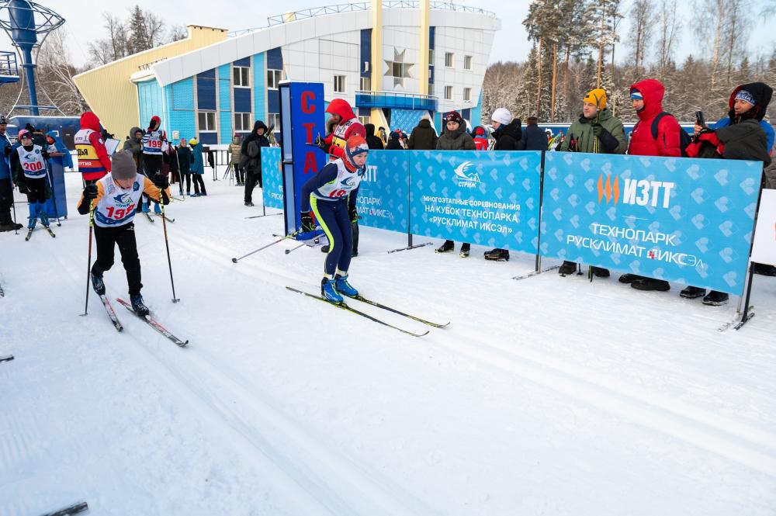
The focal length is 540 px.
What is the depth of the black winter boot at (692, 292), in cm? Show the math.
Edge pixels: (680, 291), (705, 295)
Real size ≈ 26.1 cm
Size in the image = √((705 - 680)² + (295 - 291)²) = 25 px
Distance = focal length × real size / size in the image = 540 × 26.1 / 25 = 563.8 cm
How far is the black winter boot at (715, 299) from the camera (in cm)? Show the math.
Edge pixels: (703, 297), (728, 299)
Real size ≈ 25.5 cm
Size in the image = √((728 - 703)² + (299 - 297)²) = 25 px
Distance = focal length × real size / size in the image = 540 × 25.5 / 25 = 550.8 cm
